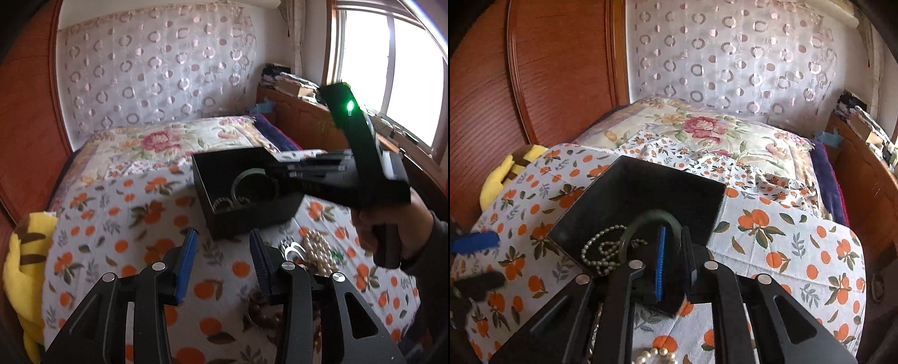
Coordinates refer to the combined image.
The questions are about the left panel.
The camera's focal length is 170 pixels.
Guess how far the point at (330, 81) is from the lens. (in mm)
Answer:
1398 millimetres
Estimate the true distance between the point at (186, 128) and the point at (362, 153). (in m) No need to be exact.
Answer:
1.21 metres
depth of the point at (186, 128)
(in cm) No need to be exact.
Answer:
116 centimetres
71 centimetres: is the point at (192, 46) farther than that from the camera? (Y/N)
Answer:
Y
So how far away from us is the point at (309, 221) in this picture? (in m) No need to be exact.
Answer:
0.24 metres
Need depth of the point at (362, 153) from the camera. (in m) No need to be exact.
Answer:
0.10 metres
